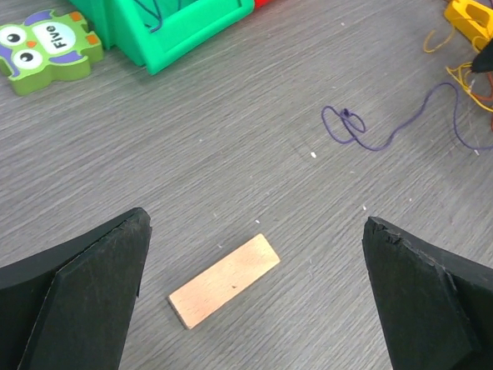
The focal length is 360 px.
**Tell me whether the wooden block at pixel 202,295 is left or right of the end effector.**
left

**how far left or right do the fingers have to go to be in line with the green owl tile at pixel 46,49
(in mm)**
left by 154 millimetres

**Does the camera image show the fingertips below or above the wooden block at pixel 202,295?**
above

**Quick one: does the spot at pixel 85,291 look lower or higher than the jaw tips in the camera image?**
lower

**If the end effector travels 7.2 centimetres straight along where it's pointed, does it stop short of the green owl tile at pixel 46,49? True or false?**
true

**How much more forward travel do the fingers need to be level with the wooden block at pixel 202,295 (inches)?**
0.3 inches

